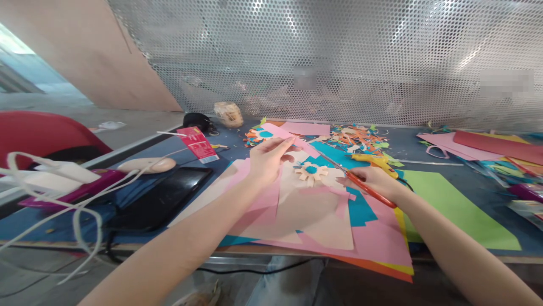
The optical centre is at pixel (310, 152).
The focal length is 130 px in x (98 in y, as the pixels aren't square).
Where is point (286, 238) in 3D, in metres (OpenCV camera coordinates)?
(-0.038, 0.179, 0.210)

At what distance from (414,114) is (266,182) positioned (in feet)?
2.447

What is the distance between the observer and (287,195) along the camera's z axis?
278mm

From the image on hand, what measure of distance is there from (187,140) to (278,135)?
221 millimetres

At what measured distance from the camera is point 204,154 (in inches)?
13.39

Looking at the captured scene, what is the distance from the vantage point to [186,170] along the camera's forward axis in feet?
1.056

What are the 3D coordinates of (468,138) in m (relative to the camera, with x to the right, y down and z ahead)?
(0.695, -0.075, 0.589)

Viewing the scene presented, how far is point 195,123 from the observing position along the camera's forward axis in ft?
1.577

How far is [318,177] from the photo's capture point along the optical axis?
0.325 meters

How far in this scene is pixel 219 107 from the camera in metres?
0.490

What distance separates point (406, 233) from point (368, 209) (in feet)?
0.230

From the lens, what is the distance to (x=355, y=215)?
24.9cm

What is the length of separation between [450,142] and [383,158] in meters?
0.387

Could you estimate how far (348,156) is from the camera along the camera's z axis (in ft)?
1.337

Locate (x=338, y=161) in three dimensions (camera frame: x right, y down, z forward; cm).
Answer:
(8.1, 3.8, 38.9)

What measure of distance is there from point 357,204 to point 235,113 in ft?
1.854

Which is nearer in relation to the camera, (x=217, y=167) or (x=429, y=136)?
(x=217, y=167)

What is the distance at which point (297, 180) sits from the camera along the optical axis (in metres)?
0.314

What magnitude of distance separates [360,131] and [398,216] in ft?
1.361
